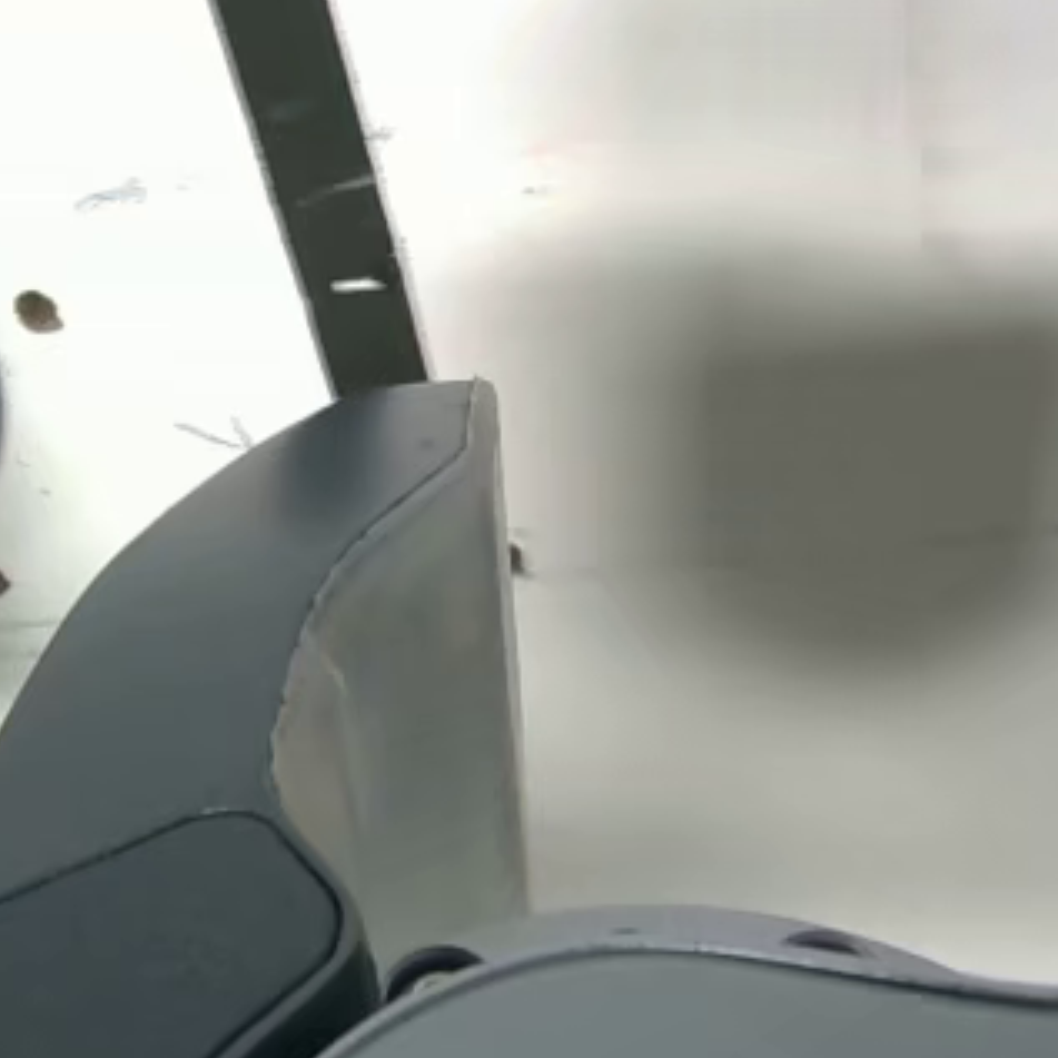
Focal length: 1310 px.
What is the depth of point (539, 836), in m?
0.311
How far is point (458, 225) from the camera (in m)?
0.230
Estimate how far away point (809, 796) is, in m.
0.295
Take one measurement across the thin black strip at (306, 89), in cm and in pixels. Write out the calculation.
True size ≈ 1.9 cm
Opposite edges: (246, 106), (349, 78)
Size in the image = sqrt((349 - 246)^2 + (106 - 78)^2) = 107 px
